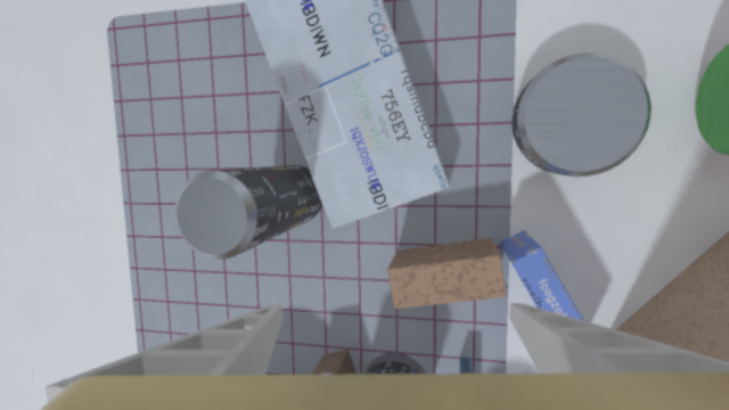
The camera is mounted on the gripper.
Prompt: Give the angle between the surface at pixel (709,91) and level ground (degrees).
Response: Approx. 90°

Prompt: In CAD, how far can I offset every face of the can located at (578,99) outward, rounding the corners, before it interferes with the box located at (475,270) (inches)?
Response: Approx. 2.6 inches

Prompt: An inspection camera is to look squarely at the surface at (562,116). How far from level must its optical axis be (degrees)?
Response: Approx. 90°

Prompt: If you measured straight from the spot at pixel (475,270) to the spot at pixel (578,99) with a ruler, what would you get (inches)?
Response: Approx. 5.4 inches

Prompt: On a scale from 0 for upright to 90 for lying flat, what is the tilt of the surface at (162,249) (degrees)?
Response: Approx. 90°

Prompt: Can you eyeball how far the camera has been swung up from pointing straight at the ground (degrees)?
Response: Approx. 14°

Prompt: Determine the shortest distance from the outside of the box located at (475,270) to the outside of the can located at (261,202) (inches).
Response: Approx. 3.0 inches

